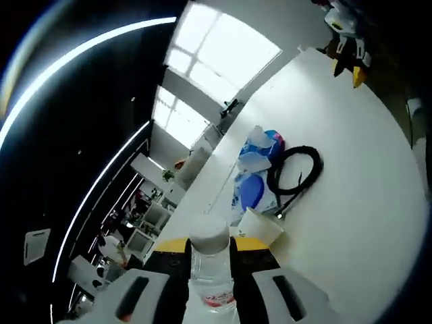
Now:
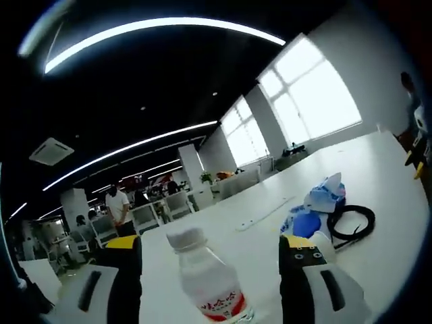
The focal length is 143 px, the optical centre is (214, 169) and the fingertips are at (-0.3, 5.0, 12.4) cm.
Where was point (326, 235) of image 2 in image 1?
[271, 196]
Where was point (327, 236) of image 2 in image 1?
[273, 197]
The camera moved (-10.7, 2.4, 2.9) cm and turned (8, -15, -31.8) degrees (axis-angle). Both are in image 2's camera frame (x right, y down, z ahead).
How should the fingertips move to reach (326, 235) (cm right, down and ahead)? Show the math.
Match in image 1: (271, 196)
Lens distortion: too large to triangulate
Depth by eye ≈ 20.7 cm
Right of the camera ≈ 23.5 cm
Down from the camera ≈ 13.7 cm
From the fingertips = (right, down, depth) − fingertips = (23.5, 13.7, 20.7) − (-0.3, 5.0, 12.4) = (23.8, 8.7, 8.3) cm
Is that point where the fingertips would close? no
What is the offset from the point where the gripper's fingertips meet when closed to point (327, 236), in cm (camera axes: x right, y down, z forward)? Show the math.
Match in image 1: (273, 197)
Lens distortion: too large to triangulate
Depth by eye ≈ 20.0 cm
Right of the camera ≈ 23.3 cm
Down from the camera ≈ 13.7 cm
From the fingertips = (right, down, depth) − fingertips = (23.3, 13.7, 20.0) − (-0.3, 5.0, 12.4) = (23.6, 8.7, 7.6) cm
Is that point where the fingertips would close? no
